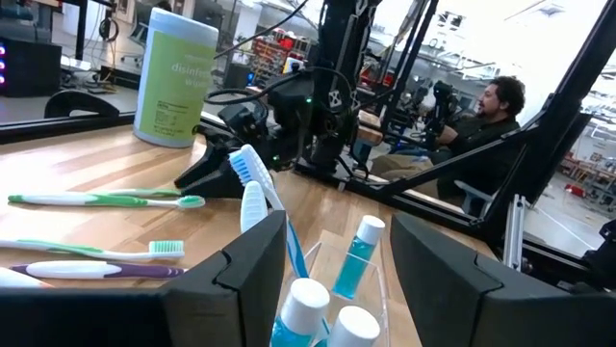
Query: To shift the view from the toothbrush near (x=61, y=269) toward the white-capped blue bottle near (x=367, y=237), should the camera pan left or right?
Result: right
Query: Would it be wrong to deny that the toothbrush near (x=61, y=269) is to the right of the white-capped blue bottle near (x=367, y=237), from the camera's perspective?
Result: no
